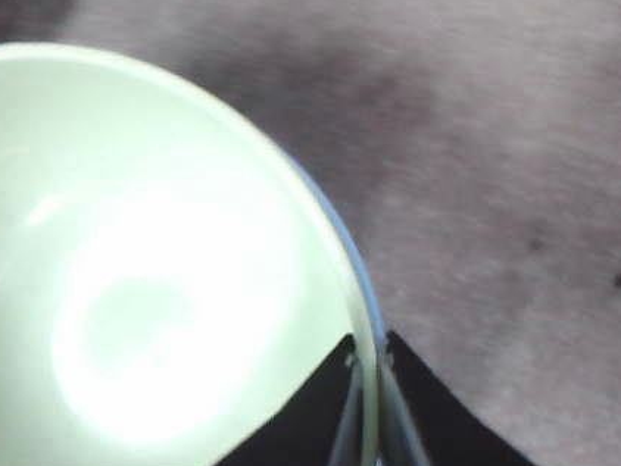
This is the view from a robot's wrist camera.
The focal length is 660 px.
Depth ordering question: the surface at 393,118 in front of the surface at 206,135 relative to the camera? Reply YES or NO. NO
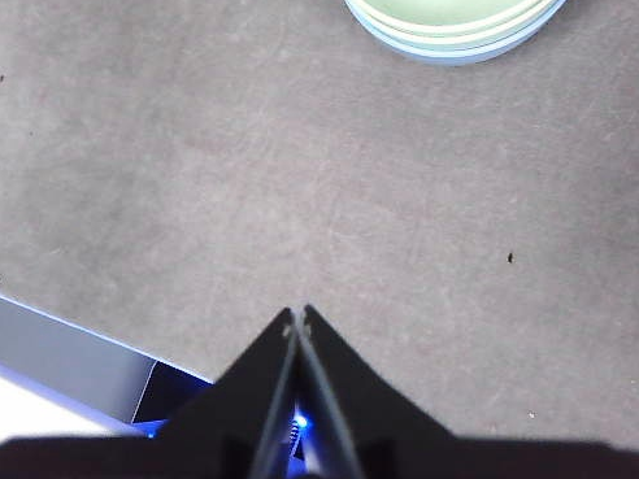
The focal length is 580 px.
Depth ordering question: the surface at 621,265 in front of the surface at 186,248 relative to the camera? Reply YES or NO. YES
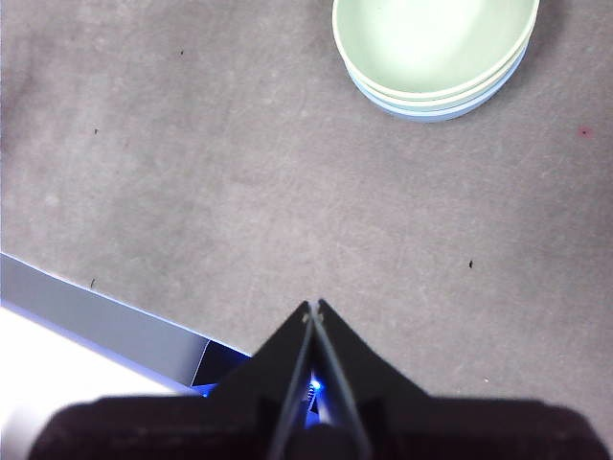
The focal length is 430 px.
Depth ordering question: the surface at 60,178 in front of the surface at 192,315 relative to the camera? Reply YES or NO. NO
